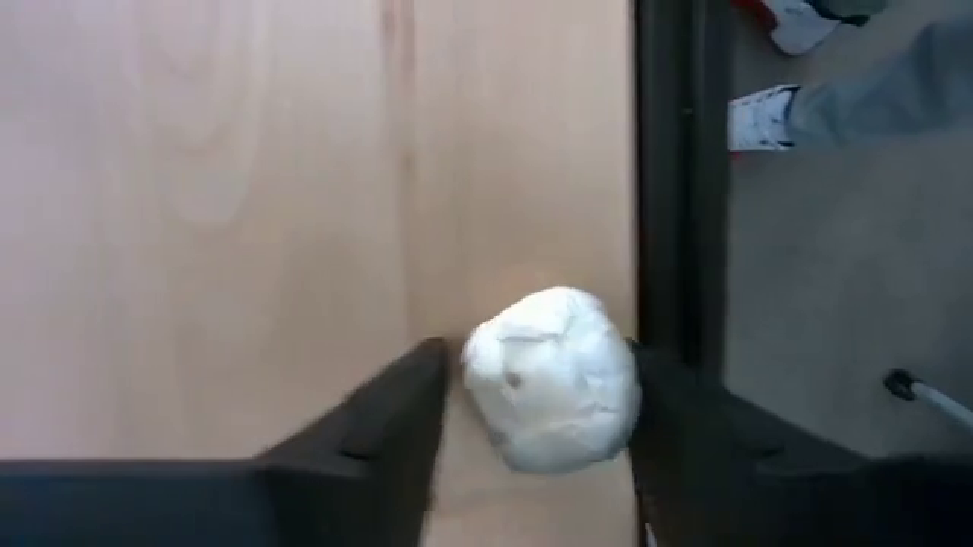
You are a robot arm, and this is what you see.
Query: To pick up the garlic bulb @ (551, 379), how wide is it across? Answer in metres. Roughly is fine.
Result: Best guess: 0.03 metres.
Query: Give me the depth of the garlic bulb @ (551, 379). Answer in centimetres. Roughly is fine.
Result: 9 centimetres or so.
